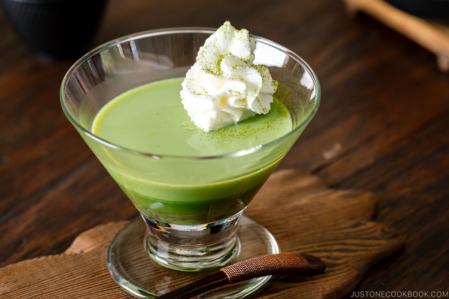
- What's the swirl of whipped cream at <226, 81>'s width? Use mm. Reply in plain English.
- Width-wise, the swirl of whipped cream at <226, 81> comes in at 41 millimeters.
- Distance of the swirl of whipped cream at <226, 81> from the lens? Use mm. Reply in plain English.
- The camera sees the swirl of whipped cream at <226, 81> at a depth of 294 millimeters.
